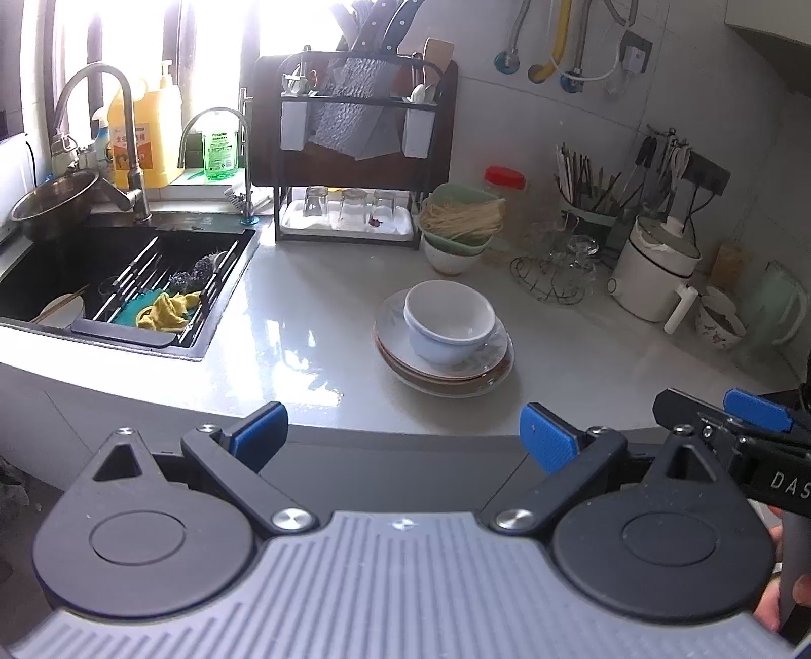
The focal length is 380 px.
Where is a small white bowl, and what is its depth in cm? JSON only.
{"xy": [449, 319], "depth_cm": 53.6}
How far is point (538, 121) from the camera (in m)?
0.75
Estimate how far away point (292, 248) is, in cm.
72.0
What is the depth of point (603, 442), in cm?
8.7
